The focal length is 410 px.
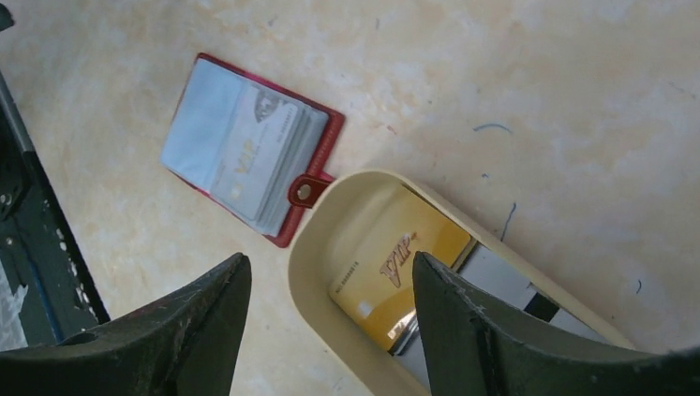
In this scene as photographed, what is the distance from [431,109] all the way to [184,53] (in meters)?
0.236

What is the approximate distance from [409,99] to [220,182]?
151mm

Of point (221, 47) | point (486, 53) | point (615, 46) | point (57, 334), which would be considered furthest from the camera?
point (57, 334)

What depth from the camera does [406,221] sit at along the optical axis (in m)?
0.240

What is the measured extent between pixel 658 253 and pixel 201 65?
0.331 m

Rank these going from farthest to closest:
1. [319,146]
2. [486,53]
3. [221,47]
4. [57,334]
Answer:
[57,334]
[221,47]
[319,146]
[486,53]

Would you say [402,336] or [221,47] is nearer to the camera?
[402,336]

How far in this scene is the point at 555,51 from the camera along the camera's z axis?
218 millimetres

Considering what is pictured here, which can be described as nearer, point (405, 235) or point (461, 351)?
point (461, 351)

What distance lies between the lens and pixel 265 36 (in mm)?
313

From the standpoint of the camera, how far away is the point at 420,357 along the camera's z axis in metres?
0.232

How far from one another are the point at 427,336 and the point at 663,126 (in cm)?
16.1

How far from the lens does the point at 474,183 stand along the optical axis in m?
0.233

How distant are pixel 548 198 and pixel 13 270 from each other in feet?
1.853

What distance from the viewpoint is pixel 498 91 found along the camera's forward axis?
0.755 ft

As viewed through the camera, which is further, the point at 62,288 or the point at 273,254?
the point at 62,288

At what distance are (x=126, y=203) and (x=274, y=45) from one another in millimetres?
212

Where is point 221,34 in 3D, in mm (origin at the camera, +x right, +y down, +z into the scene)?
(-107, -136, 336)

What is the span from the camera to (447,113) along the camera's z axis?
24.3cm

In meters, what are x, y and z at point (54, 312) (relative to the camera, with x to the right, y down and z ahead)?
(-0.319, 0.124, 0.425)

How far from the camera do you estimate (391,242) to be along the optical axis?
24.4cm

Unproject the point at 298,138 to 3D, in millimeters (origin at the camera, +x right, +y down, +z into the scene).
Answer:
(-35, -40, 274)

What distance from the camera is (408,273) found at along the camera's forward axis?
23.6cm
